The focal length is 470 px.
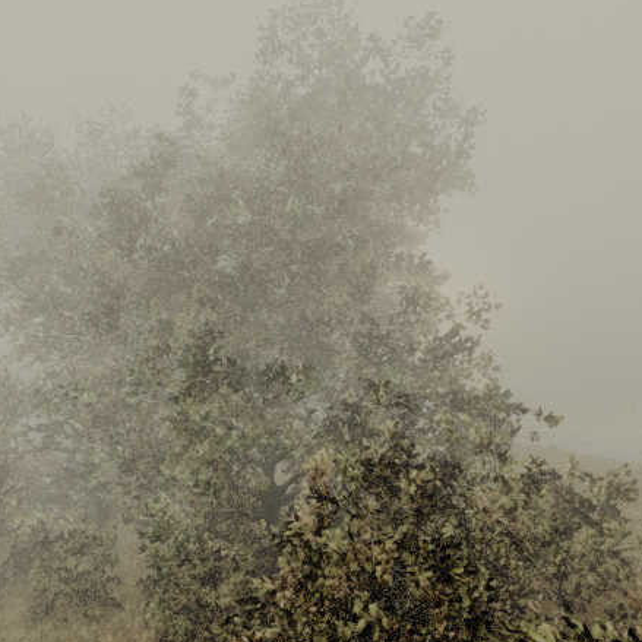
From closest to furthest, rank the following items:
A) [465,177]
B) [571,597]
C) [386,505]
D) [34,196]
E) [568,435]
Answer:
[386,505], [571,597], [34,196], [465,177], [568,435]

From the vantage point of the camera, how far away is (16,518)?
1315 cm

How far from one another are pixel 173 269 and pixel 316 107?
5733mm

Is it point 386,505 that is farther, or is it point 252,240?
point 252,240

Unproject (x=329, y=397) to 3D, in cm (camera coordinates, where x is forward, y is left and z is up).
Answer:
(1573, -19, -245)

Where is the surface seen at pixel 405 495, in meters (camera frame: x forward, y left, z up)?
(7.26, -1.20, -2.55)

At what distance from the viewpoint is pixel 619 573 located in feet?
30.9

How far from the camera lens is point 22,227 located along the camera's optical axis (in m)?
16.9

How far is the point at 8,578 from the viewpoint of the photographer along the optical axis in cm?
1533

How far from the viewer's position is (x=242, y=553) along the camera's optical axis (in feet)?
33.6

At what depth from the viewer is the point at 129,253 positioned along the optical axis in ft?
32.1

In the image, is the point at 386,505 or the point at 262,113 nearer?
the point at 386,505

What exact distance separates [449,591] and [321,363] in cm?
1039

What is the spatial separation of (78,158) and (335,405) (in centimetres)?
1379

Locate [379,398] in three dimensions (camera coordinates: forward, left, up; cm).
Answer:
(841, -96, -132)

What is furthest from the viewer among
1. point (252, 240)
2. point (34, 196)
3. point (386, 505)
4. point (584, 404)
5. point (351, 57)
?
point (584, 404)

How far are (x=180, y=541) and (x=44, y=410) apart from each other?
618cm

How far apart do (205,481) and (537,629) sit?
5409mm

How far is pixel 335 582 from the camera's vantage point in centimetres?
489

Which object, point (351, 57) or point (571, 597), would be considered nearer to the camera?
point (571, 597)

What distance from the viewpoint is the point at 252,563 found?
10.4 m

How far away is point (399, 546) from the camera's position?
5.98 m
